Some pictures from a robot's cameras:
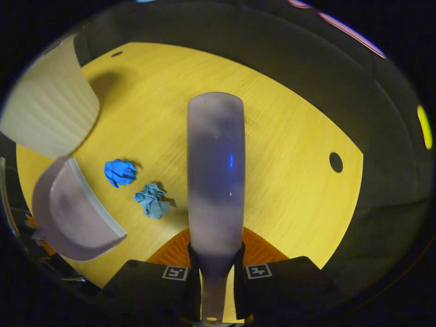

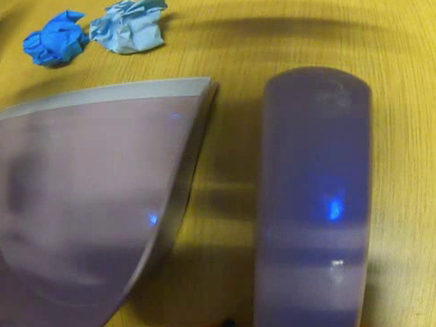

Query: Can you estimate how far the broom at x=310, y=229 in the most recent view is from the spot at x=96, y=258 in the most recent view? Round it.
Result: 5 inches
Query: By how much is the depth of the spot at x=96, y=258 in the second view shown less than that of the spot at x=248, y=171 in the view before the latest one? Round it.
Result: 3 inches
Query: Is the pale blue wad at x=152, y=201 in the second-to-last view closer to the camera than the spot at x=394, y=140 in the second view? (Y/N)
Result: N
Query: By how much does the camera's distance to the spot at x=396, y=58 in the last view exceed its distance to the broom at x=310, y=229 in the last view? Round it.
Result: 2 inches
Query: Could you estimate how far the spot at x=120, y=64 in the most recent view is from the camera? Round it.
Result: 7 inches
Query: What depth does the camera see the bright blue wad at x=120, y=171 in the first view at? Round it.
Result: 7 inches
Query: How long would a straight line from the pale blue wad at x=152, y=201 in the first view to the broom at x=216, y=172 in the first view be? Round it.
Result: 5 inches
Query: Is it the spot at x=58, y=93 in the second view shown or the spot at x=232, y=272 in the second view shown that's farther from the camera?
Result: the spot at x=58, y=93 in the second view shown
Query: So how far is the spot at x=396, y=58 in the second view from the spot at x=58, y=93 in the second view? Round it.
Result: 9 inches
